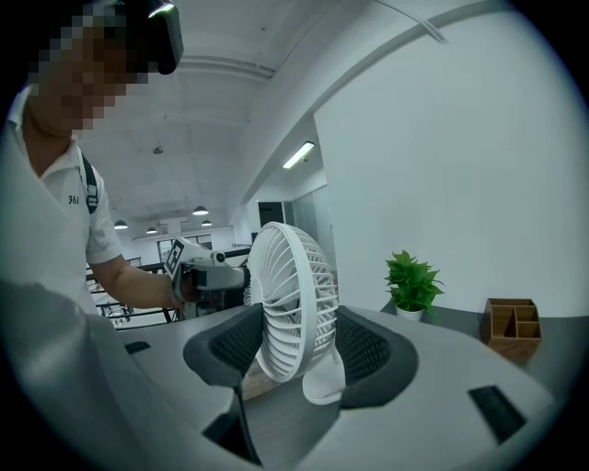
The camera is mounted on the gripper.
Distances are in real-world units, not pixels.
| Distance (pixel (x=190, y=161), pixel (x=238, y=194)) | 164 centimeters |
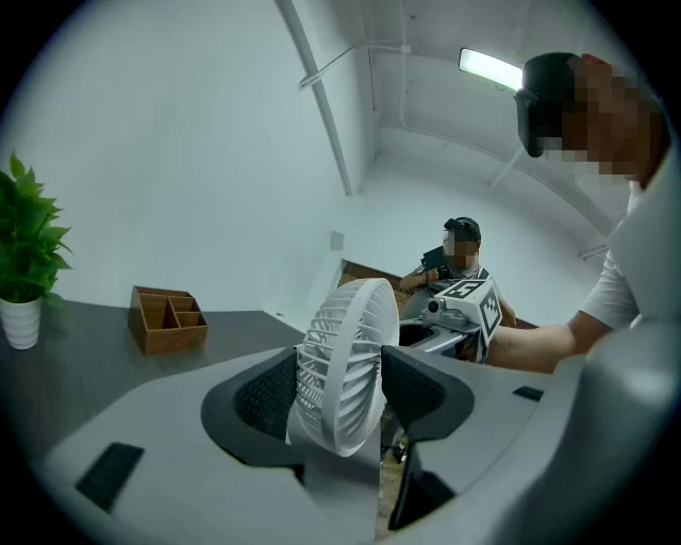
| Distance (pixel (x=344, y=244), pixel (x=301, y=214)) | 78 centimeters |
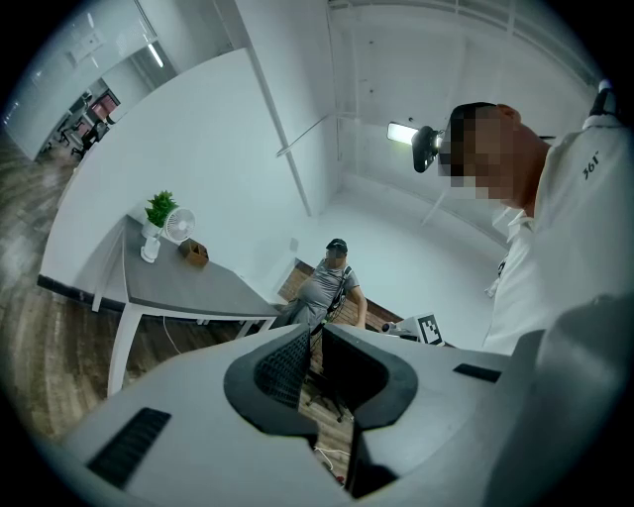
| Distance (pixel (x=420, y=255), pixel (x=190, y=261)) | 279 centimeters |
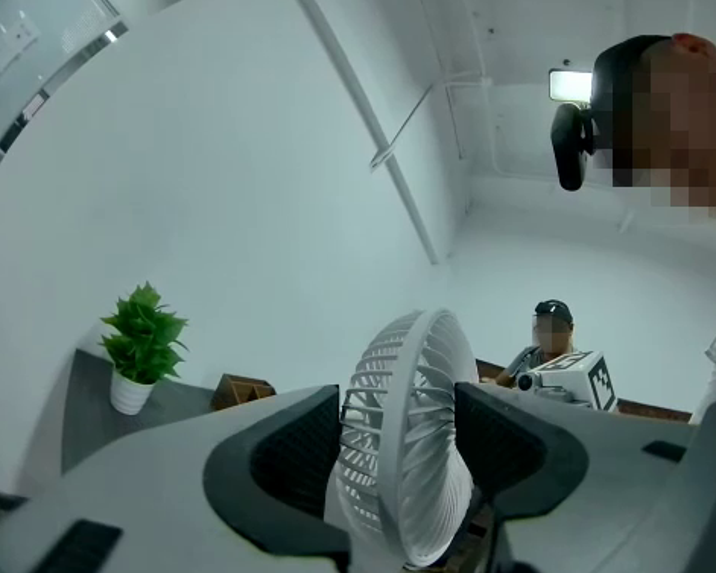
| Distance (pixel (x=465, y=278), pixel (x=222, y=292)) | 194 centimeters |
